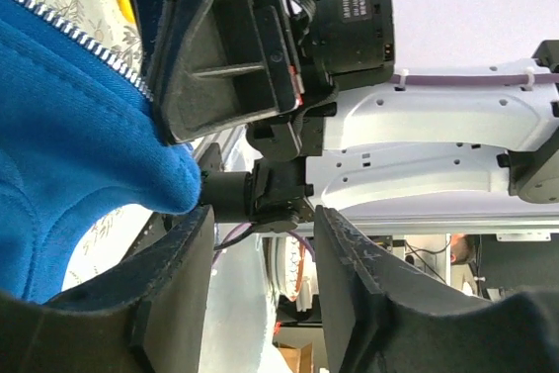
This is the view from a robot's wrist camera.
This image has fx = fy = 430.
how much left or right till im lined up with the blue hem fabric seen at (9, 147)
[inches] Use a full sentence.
Measured sideways from the fingers, the position of the blue hem fabric seen at (9, 147) is 3.0 inches to the left.
